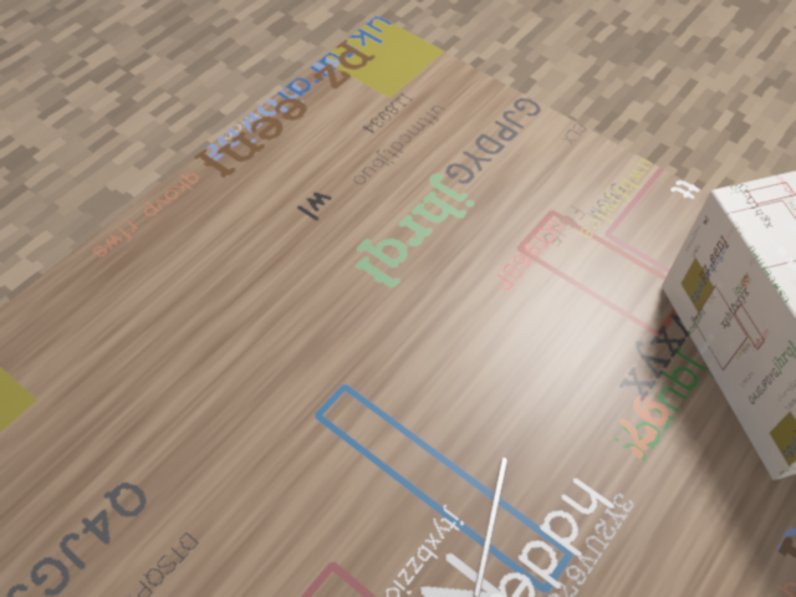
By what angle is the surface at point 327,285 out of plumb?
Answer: 90 degrees
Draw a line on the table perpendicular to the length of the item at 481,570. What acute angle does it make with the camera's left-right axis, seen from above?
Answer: 13 degrees
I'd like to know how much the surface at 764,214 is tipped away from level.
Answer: 0 degrees
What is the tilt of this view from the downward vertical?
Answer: 34 degrees
